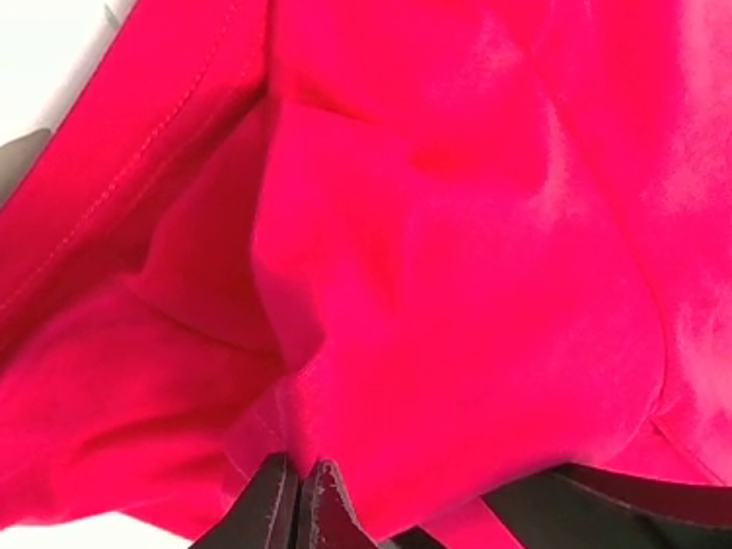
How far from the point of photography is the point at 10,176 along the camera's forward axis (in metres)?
0.169

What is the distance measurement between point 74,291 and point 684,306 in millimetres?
179

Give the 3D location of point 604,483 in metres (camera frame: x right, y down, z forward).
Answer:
(0.062, 0.054, 0.195)

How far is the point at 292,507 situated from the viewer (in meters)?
0.111

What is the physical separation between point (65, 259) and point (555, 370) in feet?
0.424

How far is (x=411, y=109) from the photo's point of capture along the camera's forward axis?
18.6cm

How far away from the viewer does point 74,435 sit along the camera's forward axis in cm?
17.7

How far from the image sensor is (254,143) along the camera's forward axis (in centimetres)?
18.0

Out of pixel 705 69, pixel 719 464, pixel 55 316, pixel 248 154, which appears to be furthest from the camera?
pixel 719 464

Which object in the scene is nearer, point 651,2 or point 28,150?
point 28,150

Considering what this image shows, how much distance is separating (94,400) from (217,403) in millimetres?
32

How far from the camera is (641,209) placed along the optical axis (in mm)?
218

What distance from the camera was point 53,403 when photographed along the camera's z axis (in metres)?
0.170

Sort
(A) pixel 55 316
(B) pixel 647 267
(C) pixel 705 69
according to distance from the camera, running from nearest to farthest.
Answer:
(A) pixel 55 316
(C) pixel 705 69
(B) pixel 647 267

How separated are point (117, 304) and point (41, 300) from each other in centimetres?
1.9

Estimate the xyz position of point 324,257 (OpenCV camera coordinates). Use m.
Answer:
(-0.009, -0.003, 0.171)

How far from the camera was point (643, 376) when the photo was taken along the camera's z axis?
0.775ft

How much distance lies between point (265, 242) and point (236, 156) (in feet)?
0.085

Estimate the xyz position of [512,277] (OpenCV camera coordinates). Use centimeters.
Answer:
(3.8, 0.1, 20.0)

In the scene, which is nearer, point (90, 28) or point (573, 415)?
point (90, 28)

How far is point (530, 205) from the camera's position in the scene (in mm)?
198

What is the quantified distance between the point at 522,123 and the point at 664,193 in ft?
0.166
